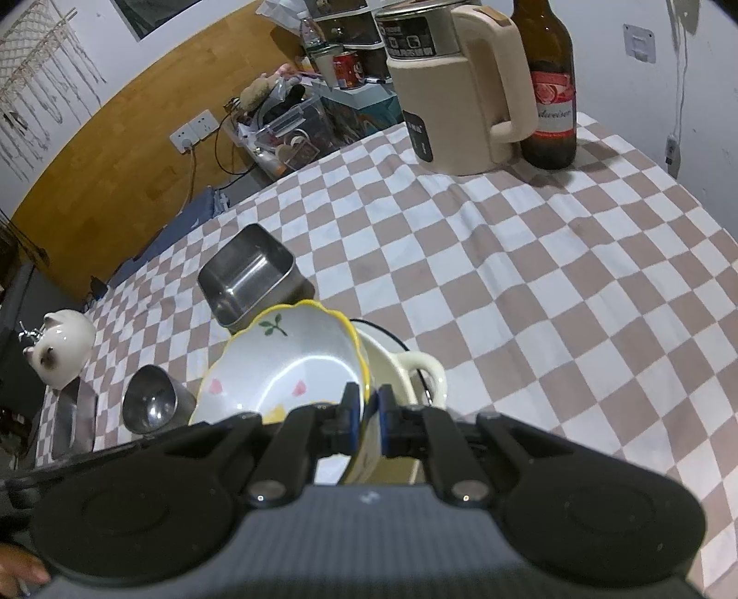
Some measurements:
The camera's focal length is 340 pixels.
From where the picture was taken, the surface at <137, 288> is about 521 mm away.
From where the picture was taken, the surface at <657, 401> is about 181 mm away.
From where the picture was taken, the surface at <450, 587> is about 34 mm away.
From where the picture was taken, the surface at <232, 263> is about 410 mm away.
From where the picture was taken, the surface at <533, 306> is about 260 mm away.
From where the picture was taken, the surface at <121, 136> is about 819 mm away.
